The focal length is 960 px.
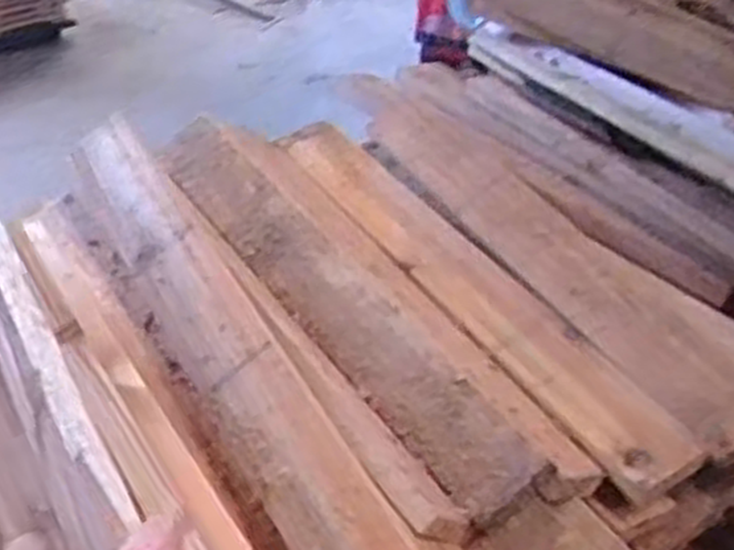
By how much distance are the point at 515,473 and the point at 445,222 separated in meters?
0.30

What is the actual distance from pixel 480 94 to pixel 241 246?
0.34m

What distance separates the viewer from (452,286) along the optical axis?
0.79 metres

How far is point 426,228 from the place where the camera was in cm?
86.0

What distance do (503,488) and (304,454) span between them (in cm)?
12.9

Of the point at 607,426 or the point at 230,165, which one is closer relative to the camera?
the point at 607,426

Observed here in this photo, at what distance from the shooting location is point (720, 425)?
25.75 inches

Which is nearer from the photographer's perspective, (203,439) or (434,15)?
(203,439)

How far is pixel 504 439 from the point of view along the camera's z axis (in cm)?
62.8

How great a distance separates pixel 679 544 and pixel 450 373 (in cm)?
20.7

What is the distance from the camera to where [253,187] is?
84.4cm

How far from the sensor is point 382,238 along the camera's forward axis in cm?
84.6

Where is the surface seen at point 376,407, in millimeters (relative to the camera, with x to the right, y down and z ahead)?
(7, 94, 685)

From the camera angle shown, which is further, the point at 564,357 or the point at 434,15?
the point at 434,15

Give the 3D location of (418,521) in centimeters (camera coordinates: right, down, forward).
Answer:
(3.1, 14.9, 58.2)

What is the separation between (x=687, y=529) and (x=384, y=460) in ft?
0.76

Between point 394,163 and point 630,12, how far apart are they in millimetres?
288

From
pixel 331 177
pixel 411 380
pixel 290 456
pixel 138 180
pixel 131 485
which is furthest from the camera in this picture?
pixel 331 177

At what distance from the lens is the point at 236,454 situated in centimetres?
64.3

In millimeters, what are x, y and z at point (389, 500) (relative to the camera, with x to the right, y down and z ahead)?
(14, 139, 593)

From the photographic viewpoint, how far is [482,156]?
2.936 feet

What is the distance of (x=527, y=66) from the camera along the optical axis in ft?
3.27

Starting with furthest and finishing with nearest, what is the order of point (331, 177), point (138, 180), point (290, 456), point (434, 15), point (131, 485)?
1. point (434, 15)
2. point (331, 177)
3. point (138, 180)
4. point (290, 456)
5. point (131, 485)
